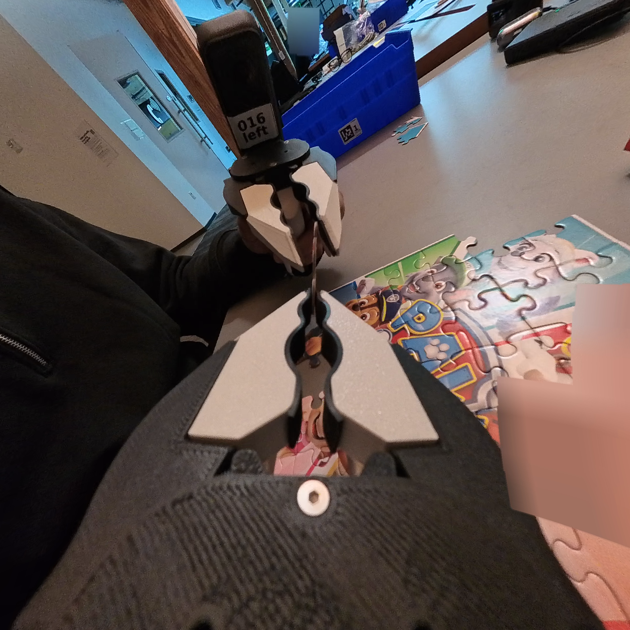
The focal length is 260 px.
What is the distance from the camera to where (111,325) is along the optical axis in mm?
317

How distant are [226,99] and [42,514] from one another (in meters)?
0.368

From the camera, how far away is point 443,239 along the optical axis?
0.794 feet

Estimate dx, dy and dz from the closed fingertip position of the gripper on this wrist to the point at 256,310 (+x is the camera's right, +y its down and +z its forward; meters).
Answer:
(-0.077, 0.008, 0.195)

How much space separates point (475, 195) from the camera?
0.837 feet

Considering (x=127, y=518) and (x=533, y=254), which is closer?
(x=127, y=518)

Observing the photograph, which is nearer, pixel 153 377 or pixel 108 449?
pixel 108 449

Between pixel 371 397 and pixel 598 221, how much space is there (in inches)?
8.48

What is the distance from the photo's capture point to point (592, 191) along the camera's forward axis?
190mm

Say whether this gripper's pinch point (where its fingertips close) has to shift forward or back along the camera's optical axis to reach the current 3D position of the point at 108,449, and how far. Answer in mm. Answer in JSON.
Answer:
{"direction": "forward", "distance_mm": 108}

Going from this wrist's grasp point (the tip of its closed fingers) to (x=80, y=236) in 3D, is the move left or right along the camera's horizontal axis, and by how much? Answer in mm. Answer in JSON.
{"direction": "left", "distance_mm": 337}

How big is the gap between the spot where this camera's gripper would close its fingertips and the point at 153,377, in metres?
0.276

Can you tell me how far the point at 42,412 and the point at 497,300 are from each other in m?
0.388

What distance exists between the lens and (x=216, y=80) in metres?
0.192

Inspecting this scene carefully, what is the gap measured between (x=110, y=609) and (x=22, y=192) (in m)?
5.311

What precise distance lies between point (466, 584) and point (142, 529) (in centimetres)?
5.3

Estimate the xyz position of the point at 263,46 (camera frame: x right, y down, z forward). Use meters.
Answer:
(-0.036, -0.188, 0.185)

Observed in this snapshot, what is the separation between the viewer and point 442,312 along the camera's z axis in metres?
0.194

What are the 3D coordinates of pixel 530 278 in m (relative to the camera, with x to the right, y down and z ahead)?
(0.143, -0.024, 0.175)

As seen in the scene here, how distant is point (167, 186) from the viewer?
3723 millimetres

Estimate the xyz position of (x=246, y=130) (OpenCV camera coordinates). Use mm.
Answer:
(-60, -161, 231)

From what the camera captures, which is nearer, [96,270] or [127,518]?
[127,518]

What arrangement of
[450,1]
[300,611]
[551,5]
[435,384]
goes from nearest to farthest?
[300,611] → [435,384] → [551,5] → [450,1]

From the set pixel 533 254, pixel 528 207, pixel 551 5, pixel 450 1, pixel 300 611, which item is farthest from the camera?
pixel 450 1

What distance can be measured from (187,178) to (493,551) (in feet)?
16.626

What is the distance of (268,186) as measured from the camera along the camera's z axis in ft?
0.684

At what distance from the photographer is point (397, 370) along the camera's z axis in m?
0.083
